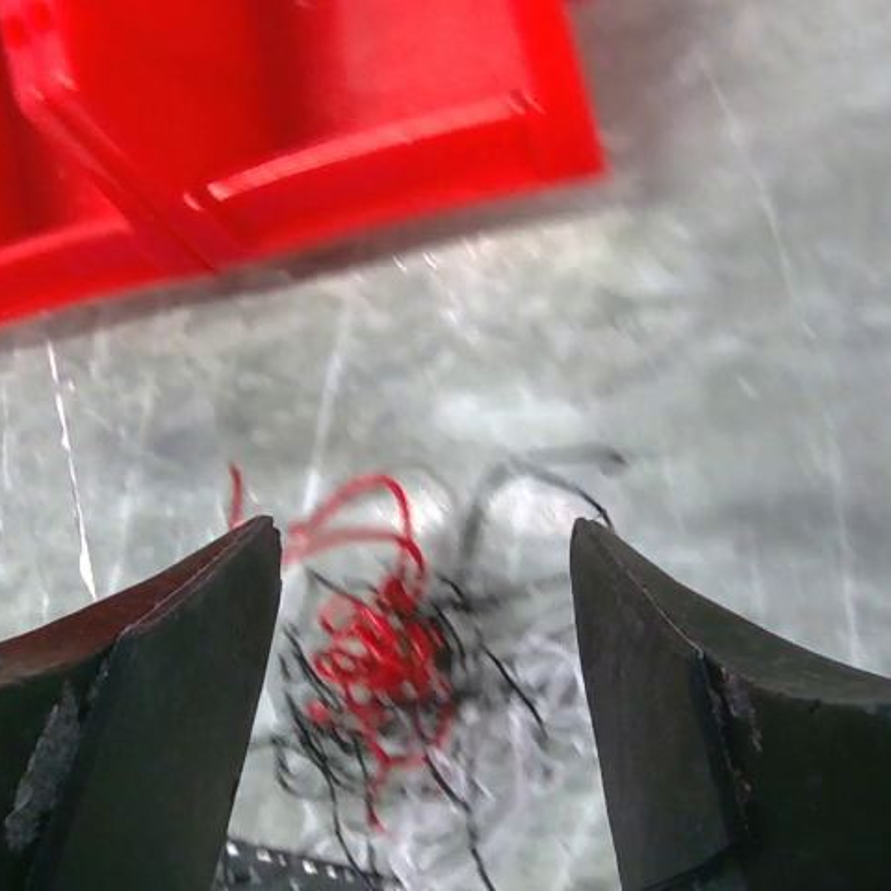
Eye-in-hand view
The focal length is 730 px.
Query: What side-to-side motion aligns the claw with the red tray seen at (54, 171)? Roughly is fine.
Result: Estimate: 15 cm to the left.
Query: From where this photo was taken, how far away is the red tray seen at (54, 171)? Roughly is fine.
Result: 28 cm from the camera.
